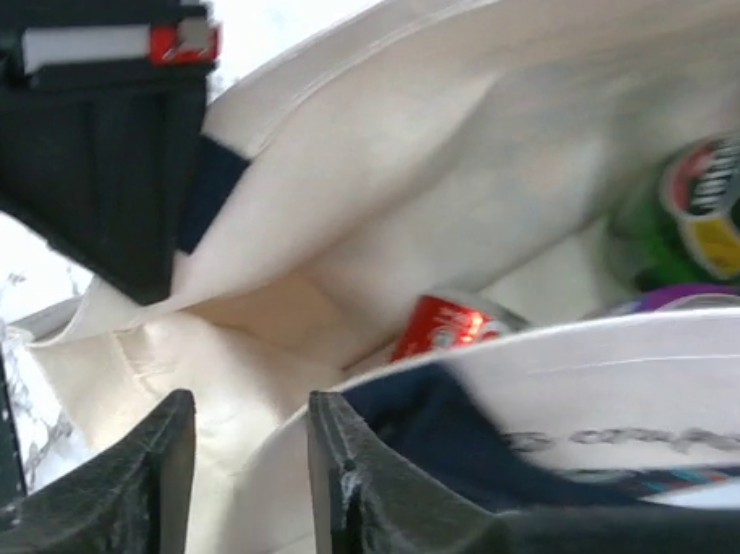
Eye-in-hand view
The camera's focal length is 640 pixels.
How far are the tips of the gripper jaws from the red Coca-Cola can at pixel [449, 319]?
0.177 m
